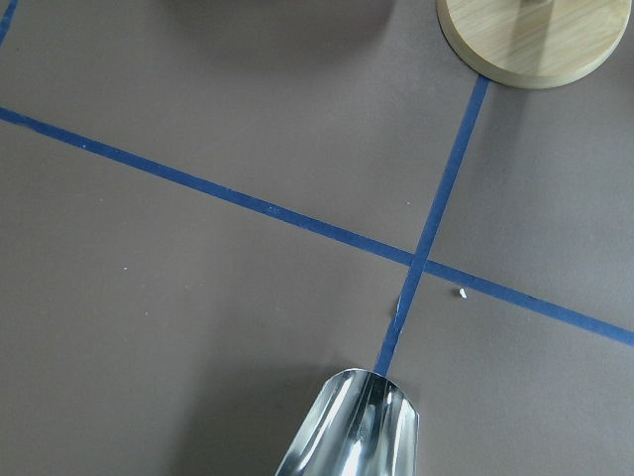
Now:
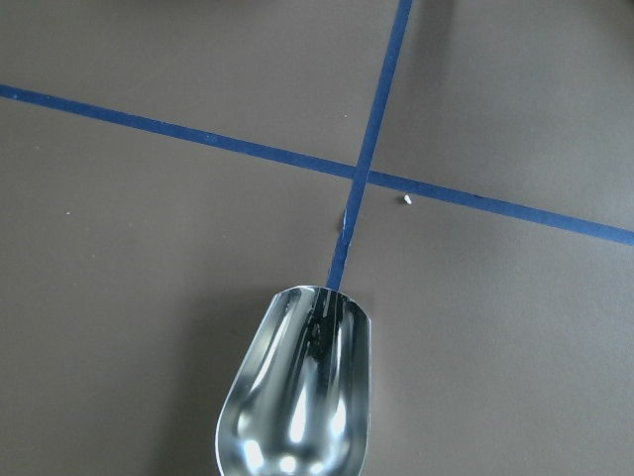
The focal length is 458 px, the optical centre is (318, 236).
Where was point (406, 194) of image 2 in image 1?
[462, 288]
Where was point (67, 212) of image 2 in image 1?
[125, 268]
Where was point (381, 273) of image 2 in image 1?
[430, 363]
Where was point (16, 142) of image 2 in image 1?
[80, 192]
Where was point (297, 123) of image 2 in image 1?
[360, 204]
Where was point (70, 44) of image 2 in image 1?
[143, 100]
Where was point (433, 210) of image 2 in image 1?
[486, 306]
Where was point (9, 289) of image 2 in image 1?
[60, 337]
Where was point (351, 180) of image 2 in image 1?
[408, 267]
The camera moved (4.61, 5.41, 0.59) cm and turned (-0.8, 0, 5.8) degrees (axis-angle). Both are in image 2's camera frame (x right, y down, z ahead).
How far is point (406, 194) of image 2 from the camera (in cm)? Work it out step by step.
In image 1: (462, 288)
Lens distortion: small
Without the rotation = (462, 288) rotated by (0.8, 0, -5.8) degrees = (466, 267)
Parallax in y = 267 - 194 = 73 px
Pixels from centre = 267 - 236 = 31 px
Depth = (focal length · move down - pixels from centre · move ahead) / parallax = (458 · 5.41 - 31 · 0.59) / 73 = (2477.78 - 18.29) / 73 = 2459.49 / 73 = 33.7 cm
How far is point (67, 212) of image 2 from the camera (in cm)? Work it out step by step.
In image 1: (125, 268)
Lens distortion: small
Without the rotation = (125, 268) rotated by (0.8, 0, -5.8) degrees = (129, 281)
Parallax in y = 281 - 212 = 69 px
Pixels from centre = 281 - 236 = 45 px
Depth = (focal length · move down - pixels from centre · move ahead) / parallax = (458 · 5.41 - 45 · 0.59) / 69 = (2477.78 - 26.55) / 69 = 2451.23 / 69 = 35.5 cm
